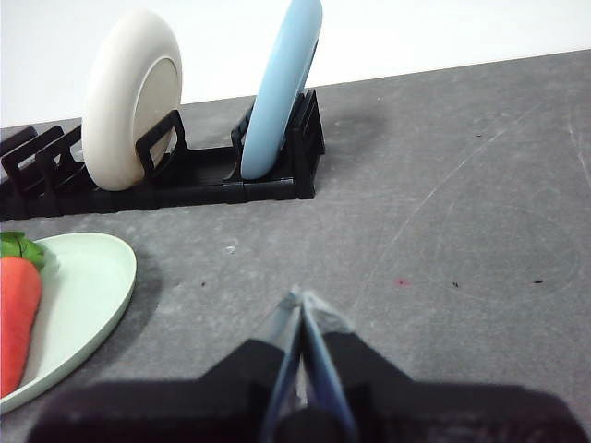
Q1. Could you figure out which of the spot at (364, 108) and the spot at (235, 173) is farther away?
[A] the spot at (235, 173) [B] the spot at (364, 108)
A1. [B]

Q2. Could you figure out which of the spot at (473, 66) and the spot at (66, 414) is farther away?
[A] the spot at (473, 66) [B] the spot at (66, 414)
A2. [A]

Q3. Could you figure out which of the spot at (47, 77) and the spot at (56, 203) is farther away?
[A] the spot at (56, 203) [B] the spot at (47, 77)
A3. [B]

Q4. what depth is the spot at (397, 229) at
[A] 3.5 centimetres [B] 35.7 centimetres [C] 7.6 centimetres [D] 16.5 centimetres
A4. [B]

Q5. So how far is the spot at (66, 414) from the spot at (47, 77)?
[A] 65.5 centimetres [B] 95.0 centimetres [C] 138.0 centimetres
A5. [B]

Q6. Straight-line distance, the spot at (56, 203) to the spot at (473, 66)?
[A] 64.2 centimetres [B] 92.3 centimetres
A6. [A]

